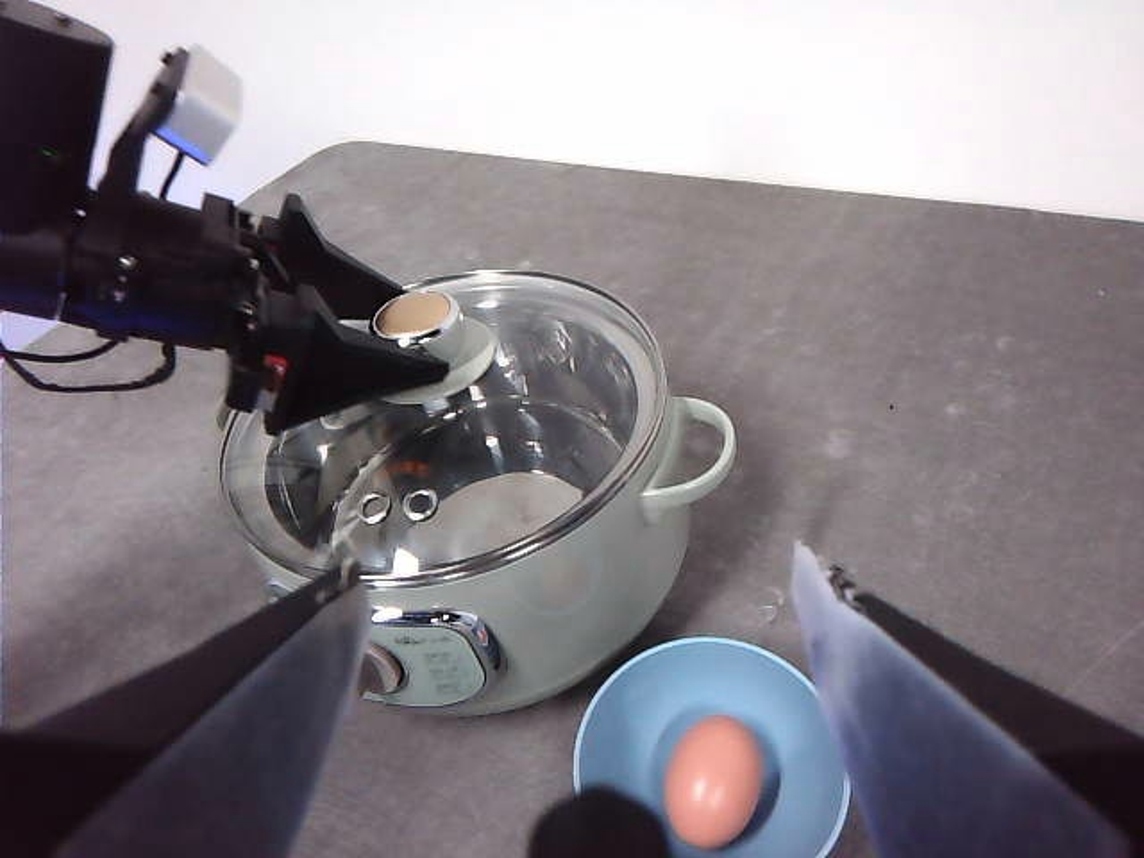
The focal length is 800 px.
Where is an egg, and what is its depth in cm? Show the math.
Location: (710, 782)
Opposite edges: (667, 766), (758, 797)
Size in pixels = sqrt((758 - 667)^2 + (797 - 766)^2) = 96 px
True size: about 4.3 cm
Depth = focal length * true size / size in pixels = 800 * 4.3 / 96 = 35.8 cm
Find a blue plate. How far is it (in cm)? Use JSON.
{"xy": [617, 724], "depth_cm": 38.8}
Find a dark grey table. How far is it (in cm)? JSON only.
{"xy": [932, 358], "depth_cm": 59.1}
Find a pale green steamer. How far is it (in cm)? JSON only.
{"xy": [617, 544], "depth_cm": 38.1}
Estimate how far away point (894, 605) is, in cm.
45.3
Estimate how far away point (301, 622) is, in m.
0.103
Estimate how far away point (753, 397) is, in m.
0.591
